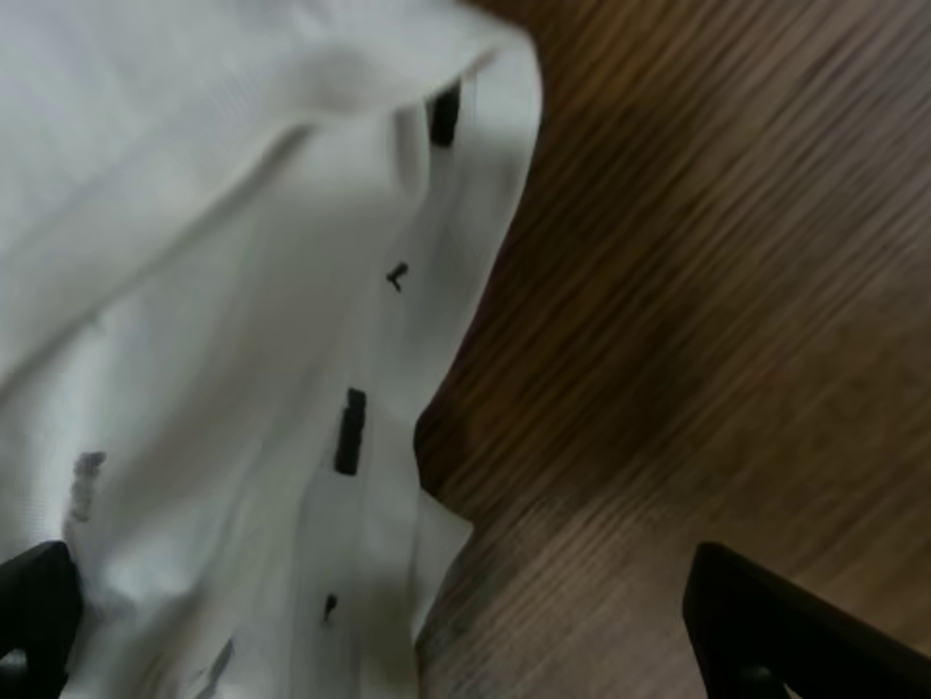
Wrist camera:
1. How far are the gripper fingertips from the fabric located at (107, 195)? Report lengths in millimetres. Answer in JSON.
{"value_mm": 86}
